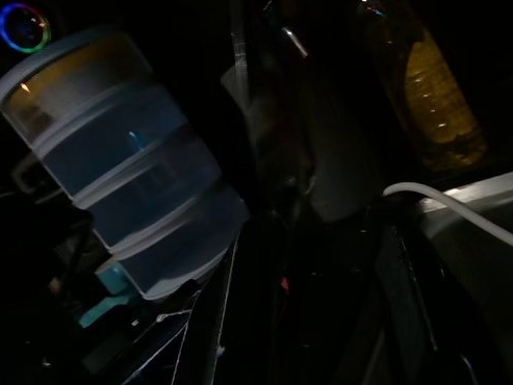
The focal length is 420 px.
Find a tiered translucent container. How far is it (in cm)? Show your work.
Pixel: (84, 102)
Opposite edges: (73, 198), (183, 114)
Apparent size = sqrt((183 - 73)^2 + (198 - 114)^2) = 138 px
True size ≈ 20.1 cm
Distance from the camera = focal length * true size / apparent size = 420 * 20.1 / 138 = 61.2 cm
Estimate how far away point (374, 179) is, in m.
0.50
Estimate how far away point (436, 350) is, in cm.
6.4
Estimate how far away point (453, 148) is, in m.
0.47
